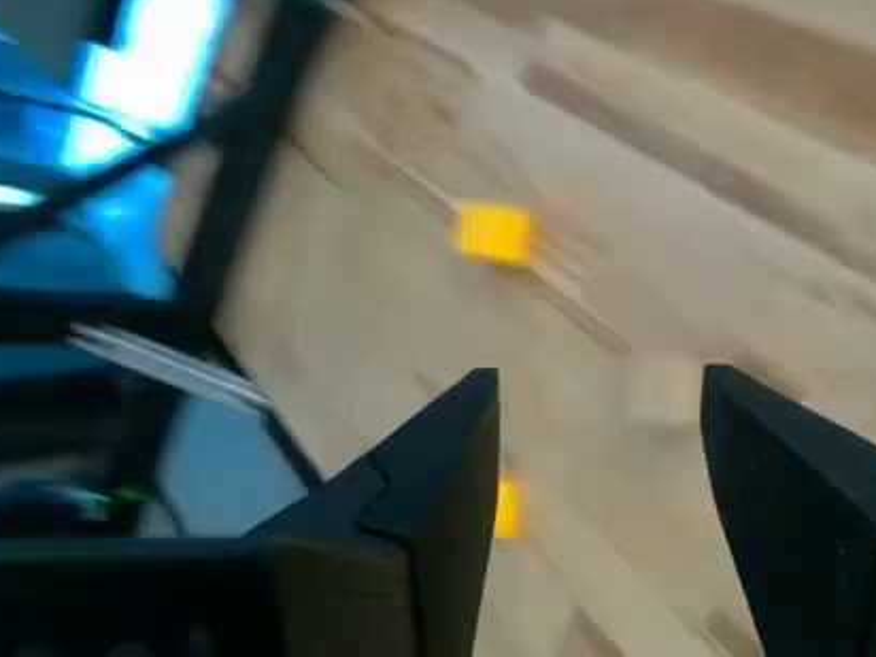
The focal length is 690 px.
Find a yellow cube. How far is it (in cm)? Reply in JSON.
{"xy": [494, 241], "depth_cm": 39.3}
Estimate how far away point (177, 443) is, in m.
0.658
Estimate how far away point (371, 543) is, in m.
0.057
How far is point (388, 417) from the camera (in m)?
0.475
